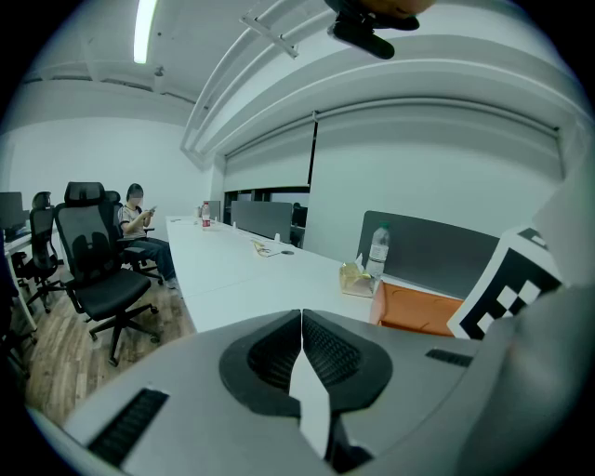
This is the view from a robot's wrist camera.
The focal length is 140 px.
3D dist the spot at pixel column 254, row 200 to the spot at pixel column 214, row 273 = 1331 mm
the spot at pixel column 264, row 181 depth from viewpoint = 1417 mm
camera depth of the spot at pixel column 376, row 184 = 753 mm
the spot at pixel column 403, row 202 distance from viewpoint = 666 mm
camera depth of the spot at pixel column 254, row 200 = 1603 mm
depth to the spot at pixel column 307, row 168 = 1059 mm
the spot at pixel column 344, row 180 to the spot at pixel column 264, row 181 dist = 893 mm
